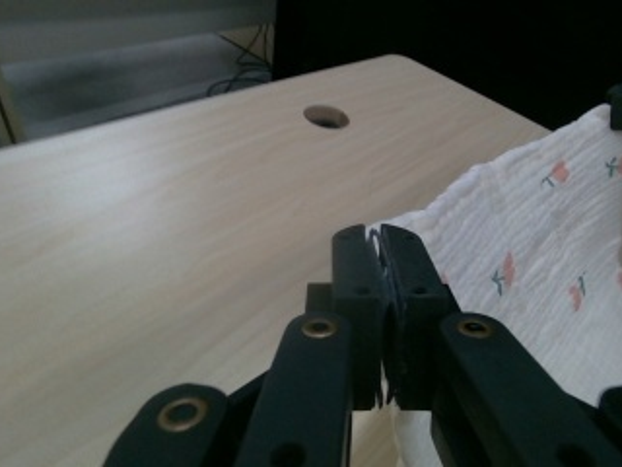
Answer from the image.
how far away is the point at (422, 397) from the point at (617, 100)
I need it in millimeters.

265 mm.

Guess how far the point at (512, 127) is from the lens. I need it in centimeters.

50.8 cm.

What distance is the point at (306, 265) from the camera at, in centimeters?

28.9 cm.

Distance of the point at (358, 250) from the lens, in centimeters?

9.7 cm.

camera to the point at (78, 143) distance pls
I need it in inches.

13.6 in.

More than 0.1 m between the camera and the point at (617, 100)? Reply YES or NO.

YES.

